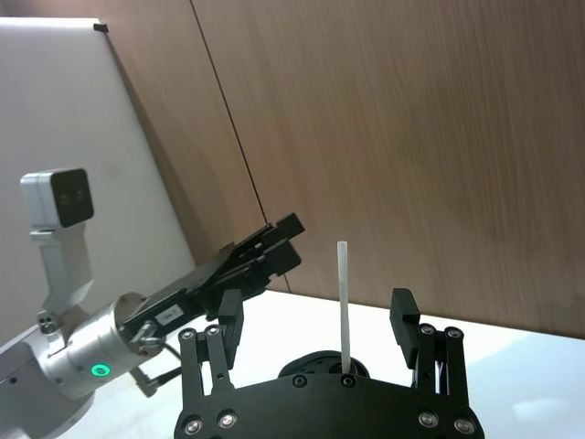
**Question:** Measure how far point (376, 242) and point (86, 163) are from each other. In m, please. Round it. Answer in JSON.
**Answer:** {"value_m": 0.66}

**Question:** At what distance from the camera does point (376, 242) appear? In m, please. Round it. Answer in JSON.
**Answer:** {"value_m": 0.55}

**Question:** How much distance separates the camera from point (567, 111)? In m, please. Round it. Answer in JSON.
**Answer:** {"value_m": 0.33}

